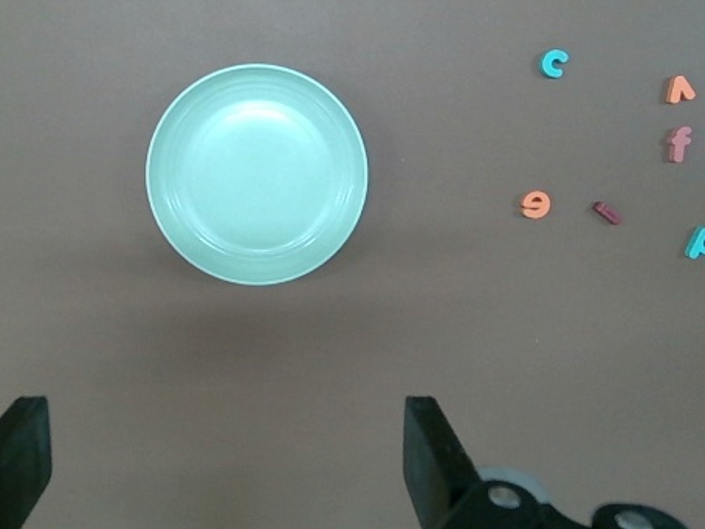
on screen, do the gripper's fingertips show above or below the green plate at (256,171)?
Below.
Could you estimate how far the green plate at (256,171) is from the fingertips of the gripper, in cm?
40 cm.
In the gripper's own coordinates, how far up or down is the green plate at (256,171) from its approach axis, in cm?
4 cm up.
